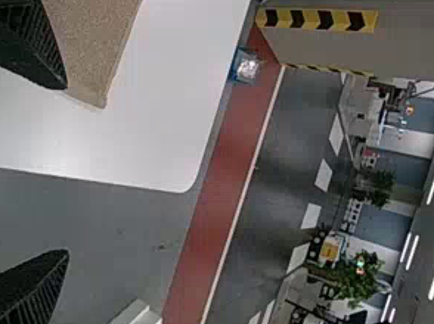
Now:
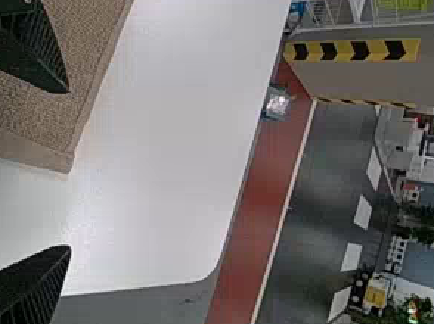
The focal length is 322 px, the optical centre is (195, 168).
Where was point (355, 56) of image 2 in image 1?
[320, 25]
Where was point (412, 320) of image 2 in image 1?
[359, 271]
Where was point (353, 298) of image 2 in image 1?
[310, 253]
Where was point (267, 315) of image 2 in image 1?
[232, 265]
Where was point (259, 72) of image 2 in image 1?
[226, 43]
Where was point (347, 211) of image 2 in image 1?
[309, 173]
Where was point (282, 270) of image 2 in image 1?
[247, 225]
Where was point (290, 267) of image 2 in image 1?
[254, 222]
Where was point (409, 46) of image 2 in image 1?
[368, 18]
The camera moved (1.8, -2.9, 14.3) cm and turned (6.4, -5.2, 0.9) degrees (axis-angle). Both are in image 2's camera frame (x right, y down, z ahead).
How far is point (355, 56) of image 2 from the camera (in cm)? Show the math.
Same point in image 1: (320, 25)
Lens distortion: small
Without the rotation = (320, 25) rotated by (-6.4, 5.2, -0.9) degrees = (347, 59)
Disparity in x = 347 - 355 = -8 px, too small to triangulate
Depth: about 202.3 cm
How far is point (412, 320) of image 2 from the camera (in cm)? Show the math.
Same point in image 1: (359, 271)
Lens distortion: small
Without the rotation = (359, 271) rotated by (-6.4, 5.2, -0.9) degrees = (408, 316)
Disparity in x = 408 - 412 = -4 px, too small to triangulate
Depth: about 727.6 cm
